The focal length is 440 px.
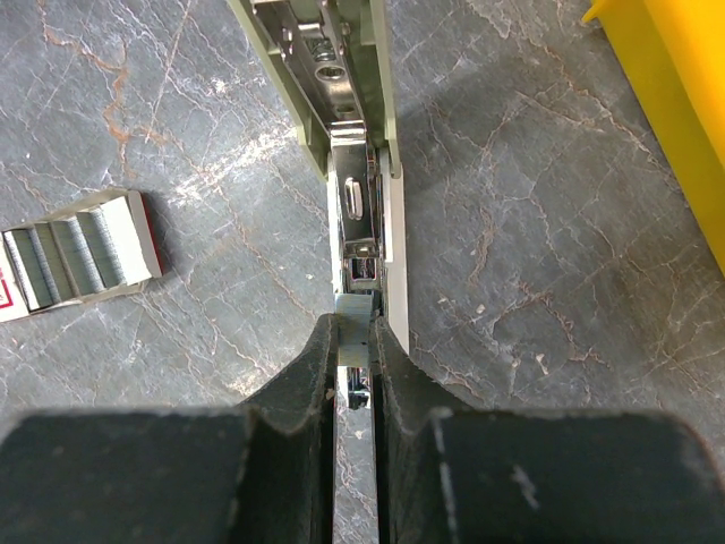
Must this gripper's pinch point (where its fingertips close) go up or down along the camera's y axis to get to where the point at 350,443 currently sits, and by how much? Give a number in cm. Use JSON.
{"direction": "down", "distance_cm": 5.8}

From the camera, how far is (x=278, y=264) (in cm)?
18.9

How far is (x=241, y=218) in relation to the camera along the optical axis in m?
0.188

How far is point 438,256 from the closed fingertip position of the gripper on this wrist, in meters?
0.052

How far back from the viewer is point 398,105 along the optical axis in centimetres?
17.5

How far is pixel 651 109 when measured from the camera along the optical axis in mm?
152

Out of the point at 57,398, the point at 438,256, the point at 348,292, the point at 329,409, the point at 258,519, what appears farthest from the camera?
the point at 57,398

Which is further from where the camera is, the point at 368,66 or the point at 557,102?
the point at 557,102

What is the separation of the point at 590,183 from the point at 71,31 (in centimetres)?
22.3

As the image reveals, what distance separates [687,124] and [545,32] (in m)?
0.062

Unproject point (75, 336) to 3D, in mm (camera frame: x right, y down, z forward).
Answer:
(-134, 30, 206)

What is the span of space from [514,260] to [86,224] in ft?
0.598

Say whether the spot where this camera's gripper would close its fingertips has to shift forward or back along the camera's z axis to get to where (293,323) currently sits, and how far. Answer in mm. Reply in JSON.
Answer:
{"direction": "forward", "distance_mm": 43}

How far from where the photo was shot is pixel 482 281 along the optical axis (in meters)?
0.180

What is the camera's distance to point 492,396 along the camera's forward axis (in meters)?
0.186

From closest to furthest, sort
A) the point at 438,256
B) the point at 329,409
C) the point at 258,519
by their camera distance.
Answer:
the point at 258,519 < the point at 329,409 < the point at 438,256

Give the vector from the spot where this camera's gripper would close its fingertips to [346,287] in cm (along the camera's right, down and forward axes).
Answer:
(-0.3, -1.3, 0.5)

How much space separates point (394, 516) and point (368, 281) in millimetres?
92

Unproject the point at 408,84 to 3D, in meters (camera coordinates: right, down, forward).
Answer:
(0.019, -0.074, 0.173)

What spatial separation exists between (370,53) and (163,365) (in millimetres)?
167

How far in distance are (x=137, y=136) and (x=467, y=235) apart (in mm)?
146

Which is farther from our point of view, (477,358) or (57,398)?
(57,398)

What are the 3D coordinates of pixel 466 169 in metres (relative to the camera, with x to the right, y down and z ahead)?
(0.042, -0.041, 0.174)

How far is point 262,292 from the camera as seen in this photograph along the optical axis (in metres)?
0.192

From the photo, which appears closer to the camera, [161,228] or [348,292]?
[348,292]

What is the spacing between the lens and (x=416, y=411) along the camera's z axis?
7.4 centimetres

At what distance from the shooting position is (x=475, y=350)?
18.4 centimetres
